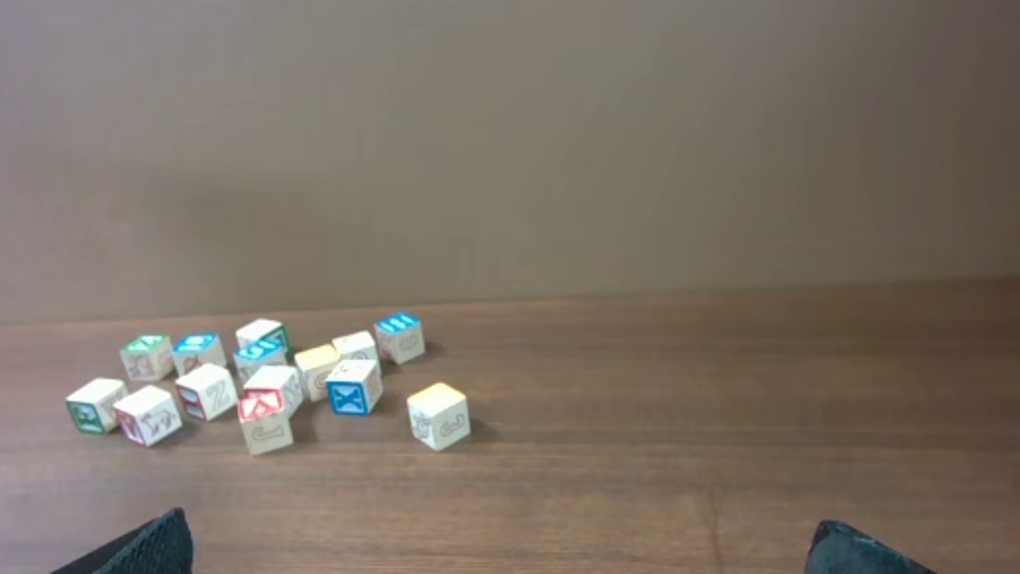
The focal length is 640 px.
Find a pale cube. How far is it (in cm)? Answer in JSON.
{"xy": [354, 380], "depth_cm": 45.7}
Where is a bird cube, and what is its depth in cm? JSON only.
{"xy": [148, 417], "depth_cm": 45.4}
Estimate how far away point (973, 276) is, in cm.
58.4
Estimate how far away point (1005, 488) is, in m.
0.34
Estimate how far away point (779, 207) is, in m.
0.57
